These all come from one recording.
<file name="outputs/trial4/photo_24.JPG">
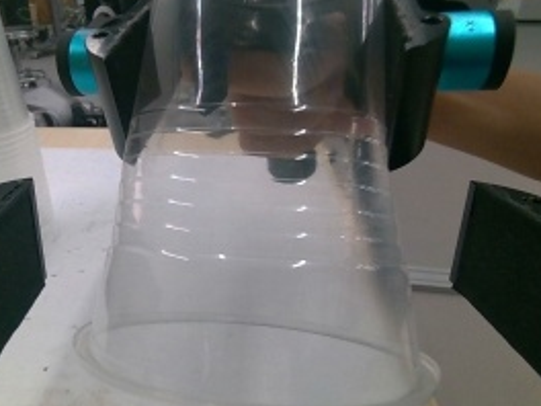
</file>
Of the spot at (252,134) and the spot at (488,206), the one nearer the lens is the spot at (252,134).
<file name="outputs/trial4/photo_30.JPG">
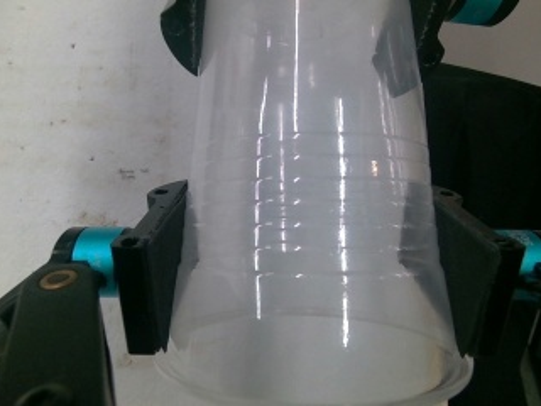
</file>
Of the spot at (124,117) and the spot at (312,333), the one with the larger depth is the spot at (124,117).
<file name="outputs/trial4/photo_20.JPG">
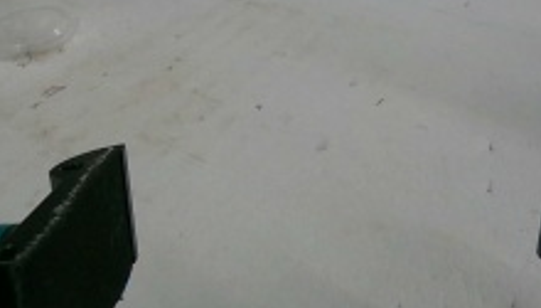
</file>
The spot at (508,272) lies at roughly 0.139 metres from the camera.
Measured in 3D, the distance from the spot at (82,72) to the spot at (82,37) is 0.028 metres.
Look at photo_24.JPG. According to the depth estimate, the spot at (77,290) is 0.292 metres from the camera.
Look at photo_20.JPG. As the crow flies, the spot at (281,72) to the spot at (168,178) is 0.067 metres.
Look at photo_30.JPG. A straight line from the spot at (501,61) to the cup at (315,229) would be 1.052 metres long.
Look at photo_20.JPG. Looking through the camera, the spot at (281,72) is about 0.209 metres away.
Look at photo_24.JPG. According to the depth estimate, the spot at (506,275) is 0.109 metres from the camera.
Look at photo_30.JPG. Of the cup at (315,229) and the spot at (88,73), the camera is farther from the spot at (88,73).
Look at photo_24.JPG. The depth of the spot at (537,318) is 0.101 metres.
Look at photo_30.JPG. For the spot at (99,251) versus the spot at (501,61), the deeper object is the spot at (501,61).
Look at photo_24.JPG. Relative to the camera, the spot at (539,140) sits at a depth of 0.294 metres.
